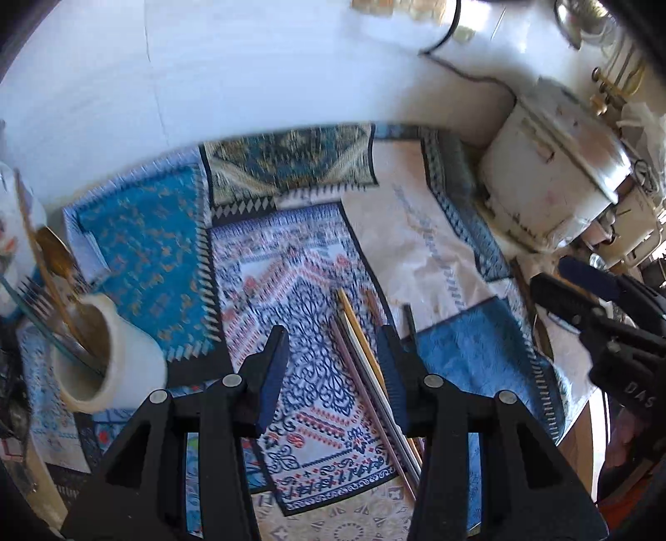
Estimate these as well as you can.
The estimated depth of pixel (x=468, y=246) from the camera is thirteen inches.
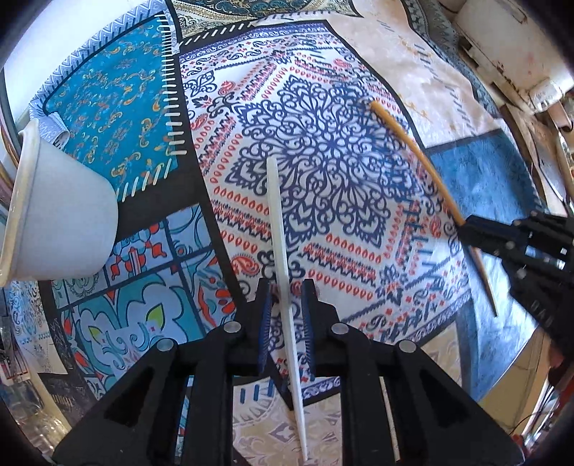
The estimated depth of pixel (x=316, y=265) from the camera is five inches.
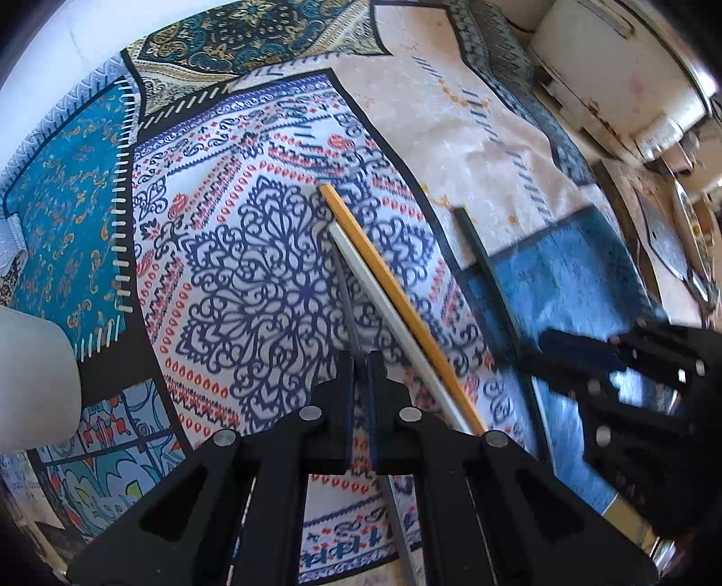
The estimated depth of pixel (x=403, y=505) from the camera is four inches.
